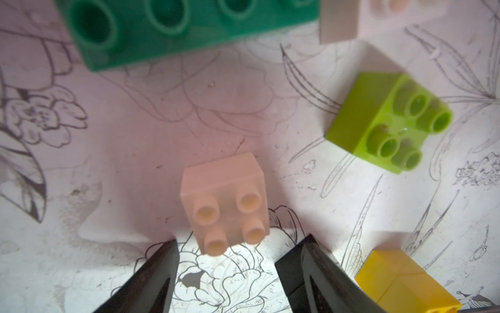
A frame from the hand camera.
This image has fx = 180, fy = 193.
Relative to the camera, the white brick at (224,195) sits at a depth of 7 cm.
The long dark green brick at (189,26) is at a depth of 4 cm.
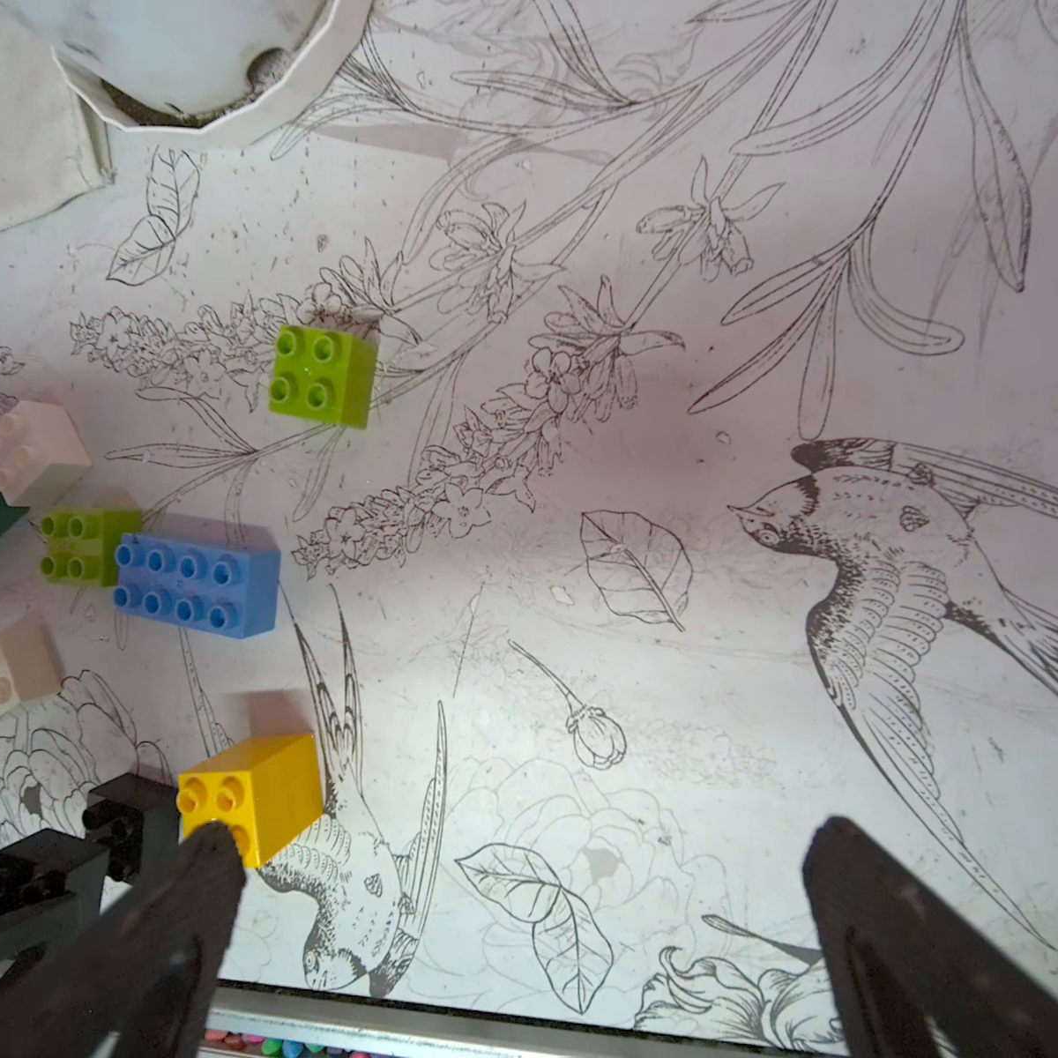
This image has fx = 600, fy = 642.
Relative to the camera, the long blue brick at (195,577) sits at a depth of 23 cm.
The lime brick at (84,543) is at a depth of 25 cm.
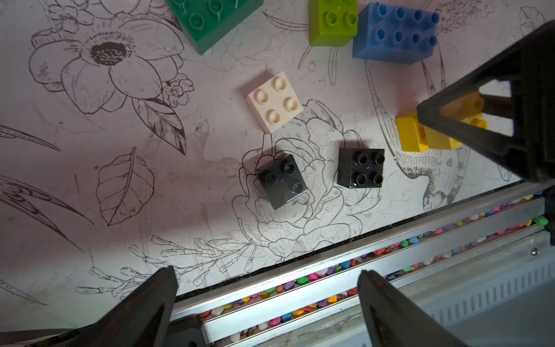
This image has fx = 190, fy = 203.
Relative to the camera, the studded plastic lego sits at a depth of 15 cm.
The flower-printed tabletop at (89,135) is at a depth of 14 cm.
